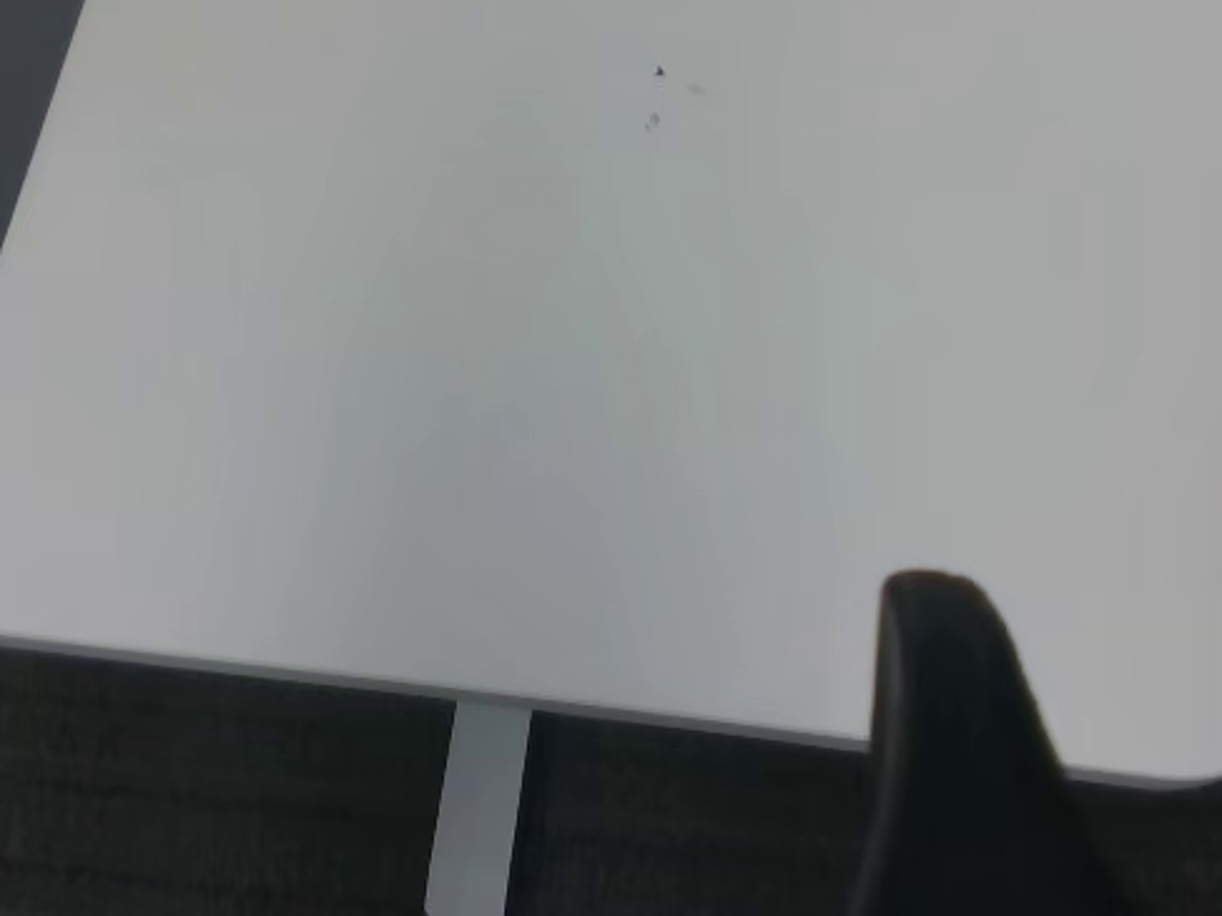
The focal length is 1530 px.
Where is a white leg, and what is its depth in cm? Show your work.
Position in the image: (478, 816)
Edge pixels: (440, 806), (517, 817)
Size in pixels = √((517 - 440)² + (817 - 806)²) = 78 px
True size ≈ 5.7 cm
Distance from the camera = focal length · true size / size in pixels = 1530 · 5.7 / 78 = 111.8 cm
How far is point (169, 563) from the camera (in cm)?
49.4
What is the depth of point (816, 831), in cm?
112.4
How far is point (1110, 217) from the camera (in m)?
0.544
